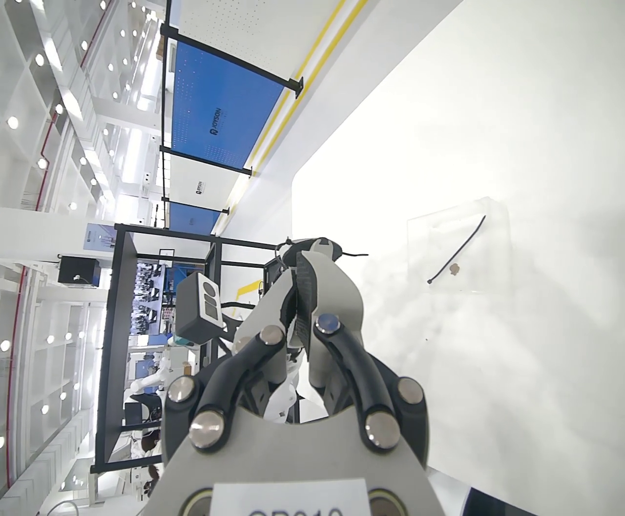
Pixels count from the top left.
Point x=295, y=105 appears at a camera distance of 2.31 meters.
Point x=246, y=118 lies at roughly 2.55 meters from the camera.
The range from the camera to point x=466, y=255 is 0.27 meters.
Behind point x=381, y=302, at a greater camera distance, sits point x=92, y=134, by 3.14 meters.
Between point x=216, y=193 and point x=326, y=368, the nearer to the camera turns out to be point x=326, y=368.
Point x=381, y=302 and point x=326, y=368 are 0.32 meters apart.
